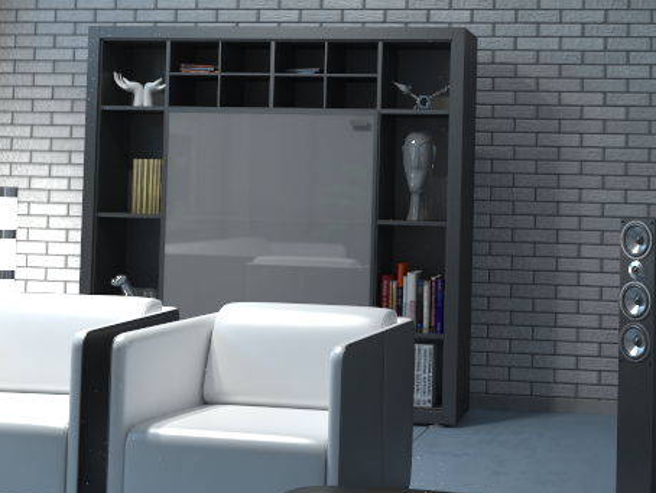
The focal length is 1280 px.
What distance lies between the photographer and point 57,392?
4834 millimetres

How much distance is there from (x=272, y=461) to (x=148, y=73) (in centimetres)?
345

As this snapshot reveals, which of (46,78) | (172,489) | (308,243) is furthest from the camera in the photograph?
(46,78)

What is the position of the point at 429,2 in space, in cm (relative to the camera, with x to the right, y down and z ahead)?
(54, -130, 673)

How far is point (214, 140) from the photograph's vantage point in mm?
6451

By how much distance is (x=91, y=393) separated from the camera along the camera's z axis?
426 cm

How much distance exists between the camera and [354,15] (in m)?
6.84

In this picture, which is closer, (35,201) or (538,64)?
(538,64)

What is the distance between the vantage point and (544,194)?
6.60 meters

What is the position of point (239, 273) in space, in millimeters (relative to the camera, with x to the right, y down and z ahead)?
(-430, 130, 6441)

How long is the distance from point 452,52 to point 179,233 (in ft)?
5.36

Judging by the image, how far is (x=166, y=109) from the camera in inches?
256

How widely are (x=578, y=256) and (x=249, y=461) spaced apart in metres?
3.05

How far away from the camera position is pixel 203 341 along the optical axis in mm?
4659

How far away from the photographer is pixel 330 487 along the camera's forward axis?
11.4 ft

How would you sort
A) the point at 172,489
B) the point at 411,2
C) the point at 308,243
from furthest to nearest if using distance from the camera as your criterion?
the point at 411,2
the point at 308,243
the point at 172,489

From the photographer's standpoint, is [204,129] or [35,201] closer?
[204,129]

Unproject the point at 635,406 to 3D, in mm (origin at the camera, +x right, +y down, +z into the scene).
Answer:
(1126, 591, 4674)

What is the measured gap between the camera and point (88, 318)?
16.0 feet

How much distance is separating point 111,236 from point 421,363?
177 cm

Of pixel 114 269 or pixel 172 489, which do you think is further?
pixel 114 269

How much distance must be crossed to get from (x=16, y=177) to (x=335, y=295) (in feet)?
7.11

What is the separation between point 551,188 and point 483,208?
0.37 metres
